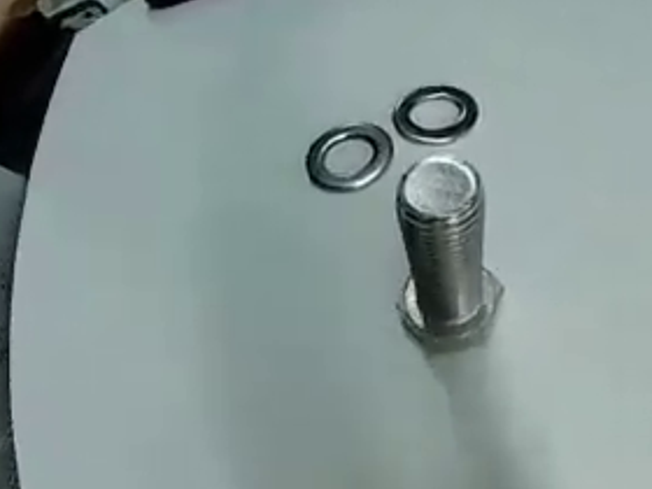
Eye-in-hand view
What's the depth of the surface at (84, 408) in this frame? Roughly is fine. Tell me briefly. Looking through the camera, the surface at (84, 408) is about 7 inches away.
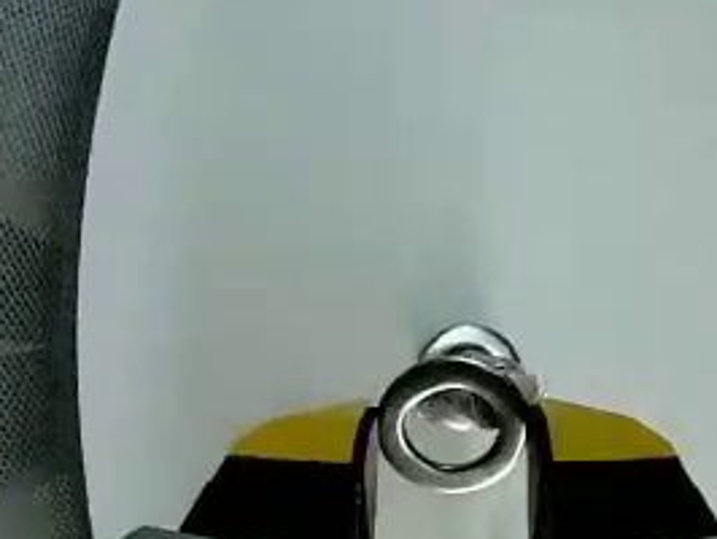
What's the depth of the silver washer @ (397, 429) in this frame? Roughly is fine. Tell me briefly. Looking through the camera, the silver washer @ (397, 429) is about 5 inches away.
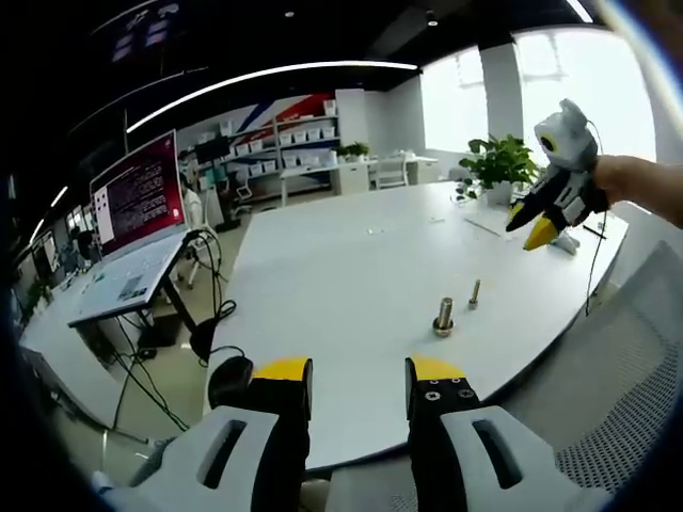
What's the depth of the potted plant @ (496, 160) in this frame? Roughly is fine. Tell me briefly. Looking through the camera, the potted plant @ (496, 160) is about 33 inches away.
